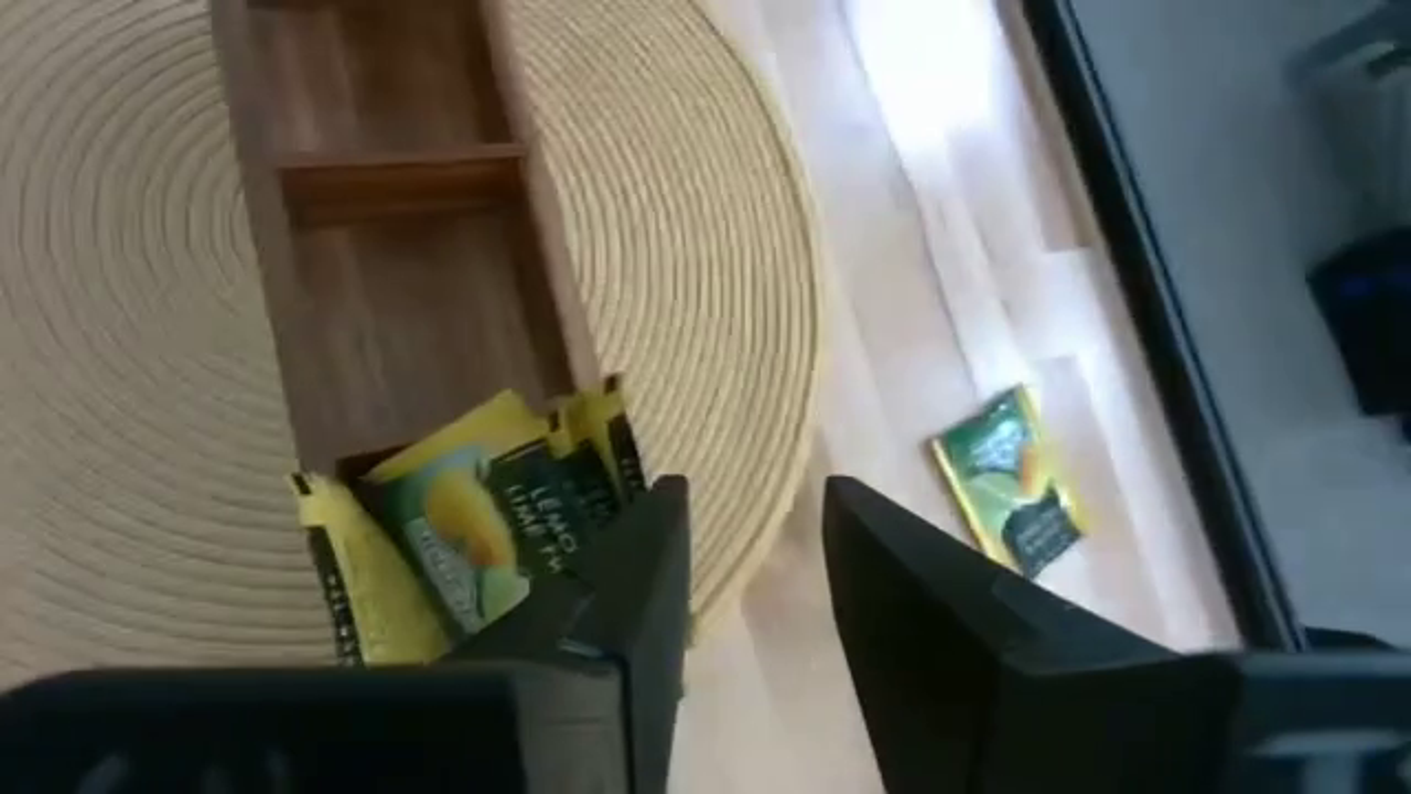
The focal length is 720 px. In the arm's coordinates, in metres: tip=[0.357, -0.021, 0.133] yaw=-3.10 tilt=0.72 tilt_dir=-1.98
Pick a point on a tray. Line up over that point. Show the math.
Tray: at (419, 221)
Going straight down, the gripper lands at: (581, 560)
Gap right in the image: about -0.062 m
Gap up in the image: about 0.105 m
Image right, in the arm's axes = (cos(yaw), sin(yaw)) = (cos(-3.10), sin(-3.10)) = (-0.999, -0.042)
Image up, in the arm's axes = (-sin(yaw), cos(yaw)) = (0.042, -0.999)
Move = gap right * image right + gap up * image up = -0.062 * (-0.999, -0.042) + 0.105 * (0.042, -0.999) = (0.066, -0.102) m
New position = tip + move = (0.357, -0.021) + (0.066, -0.102) = (0.423, -0.123) m
Distance to move = sqrt(0.066^2 + (-0.102)^2) = 0.121 m
Lined up already (within 0.02 m)? 0.121 >= 0.02, so no
